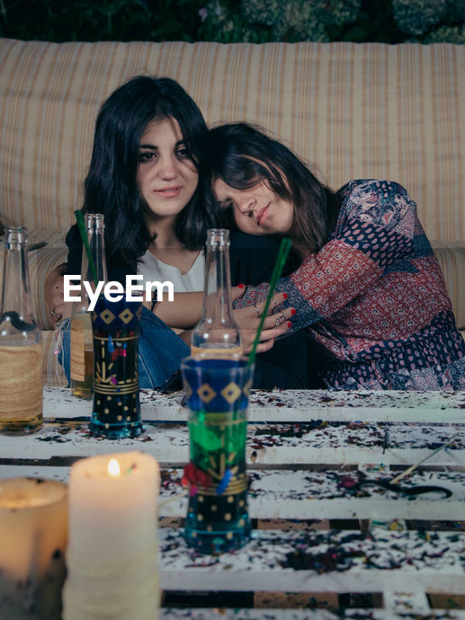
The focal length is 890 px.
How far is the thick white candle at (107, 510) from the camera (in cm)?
55.1
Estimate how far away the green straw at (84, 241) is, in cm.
107.5
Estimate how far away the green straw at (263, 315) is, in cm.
72.4
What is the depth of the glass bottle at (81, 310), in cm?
116.4
